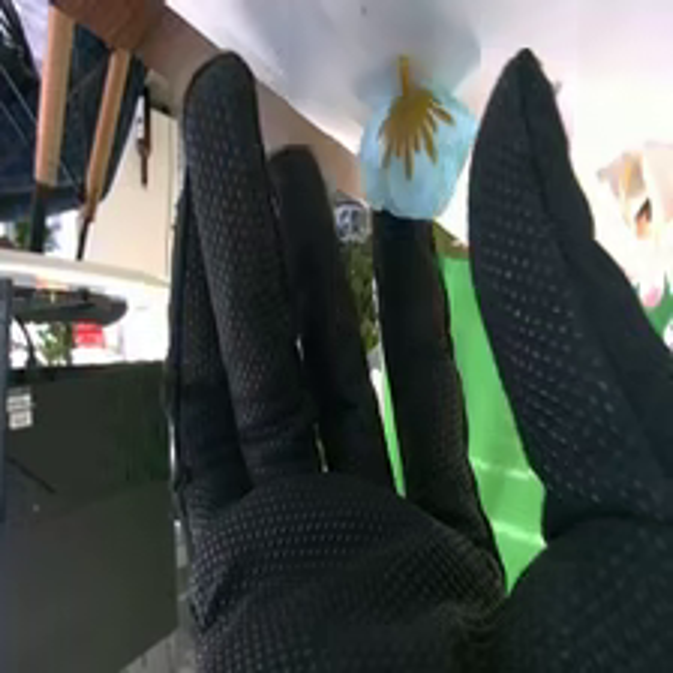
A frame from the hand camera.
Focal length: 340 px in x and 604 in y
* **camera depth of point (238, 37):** 10.5 cm
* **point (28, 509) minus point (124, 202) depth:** -100.0 cm
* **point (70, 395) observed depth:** 58.1 cm
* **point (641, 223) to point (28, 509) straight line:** 75.5 cm
